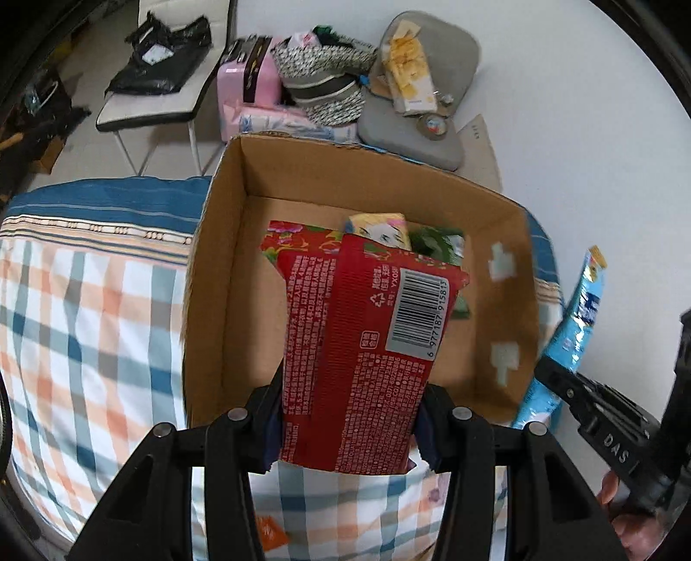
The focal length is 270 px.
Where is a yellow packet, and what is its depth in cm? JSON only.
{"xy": [382, 227], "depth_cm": 26.9}
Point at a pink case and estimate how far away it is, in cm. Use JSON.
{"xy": [246, 86], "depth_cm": 61.5}
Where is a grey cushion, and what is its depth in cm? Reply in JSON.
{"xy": [415, 130], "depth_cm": 76.6}
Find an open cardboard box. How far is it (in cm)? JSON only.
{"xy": [216, 276], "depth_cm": 21.2}
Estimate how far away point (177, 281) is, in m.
0.240
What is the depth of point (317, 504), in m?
0.251
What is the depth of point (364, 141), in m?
0.748
